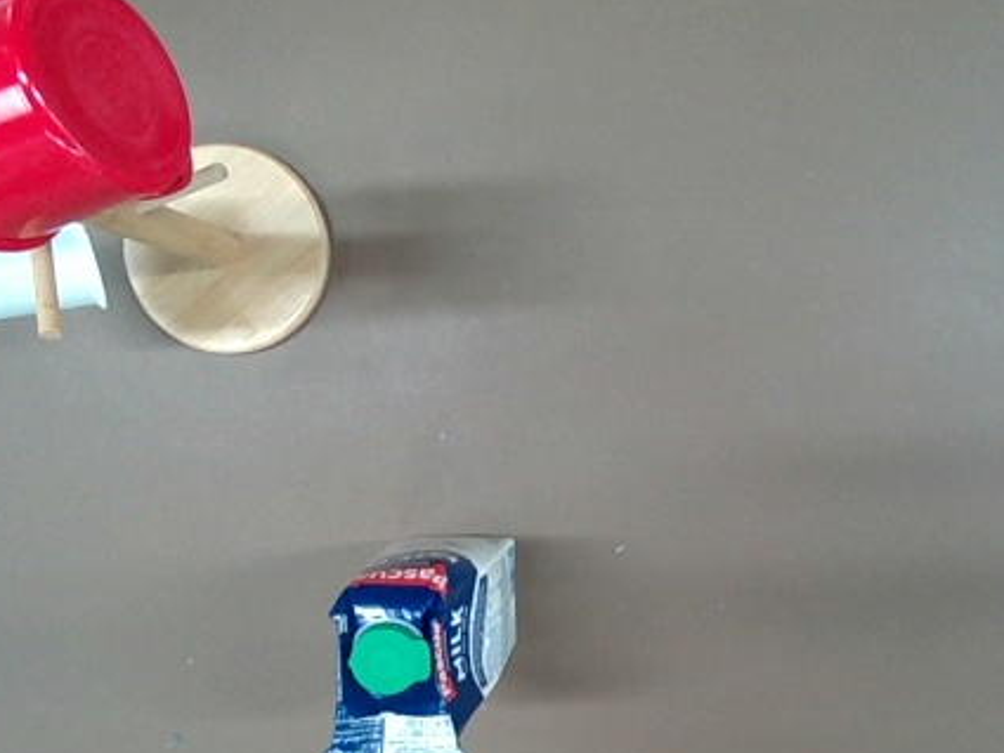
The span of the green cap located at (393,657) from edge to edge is 35 mm.
